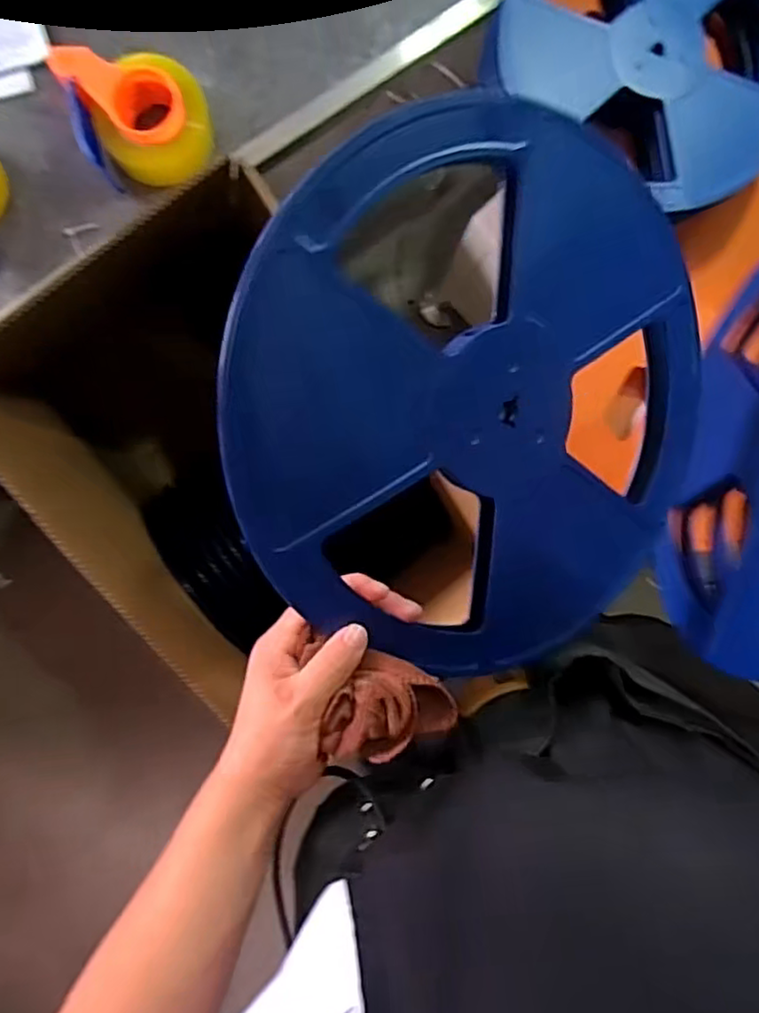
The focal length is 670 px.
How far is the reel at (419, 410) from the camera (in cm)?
38.6
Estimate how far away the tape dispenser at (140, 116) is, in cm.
75.4
